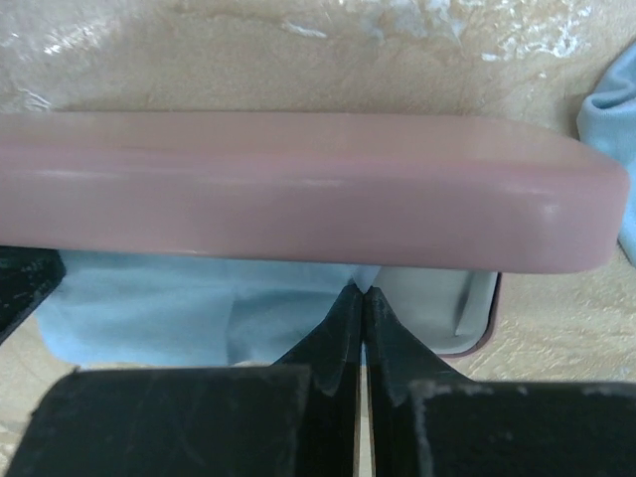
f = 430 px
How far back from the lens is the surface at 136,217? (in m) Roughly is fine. 0.07
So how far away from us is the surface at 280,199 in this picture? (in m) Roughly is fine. 0.07
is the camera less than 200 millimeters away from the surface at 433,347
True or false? True
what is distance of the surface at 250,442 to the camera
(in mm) 31
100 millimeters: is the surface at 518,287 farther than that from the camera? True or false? True
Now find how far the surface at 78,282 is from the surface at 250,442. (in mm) 154
